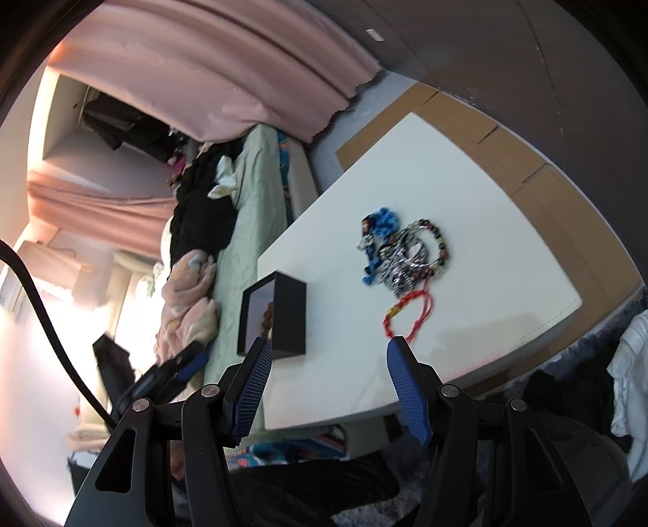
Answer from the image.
The point at (309, 129) from the point at (196, 176), distance, in centimeters?
77.3
depth check: the point at (335, 403) vs the point at (504, 101), which is farther
point at (504, 101)
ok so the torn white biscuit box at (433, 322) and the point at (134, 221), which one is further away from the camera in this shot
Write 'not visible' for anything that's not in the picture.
not visible
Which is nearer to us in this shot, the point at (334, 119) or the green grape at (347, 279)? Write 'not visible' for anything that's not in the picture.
not visible
Depth of the box at (290, 312) from the viewer, in centimeters? Write 'not visible' for anything that's not in the picture.
34.5
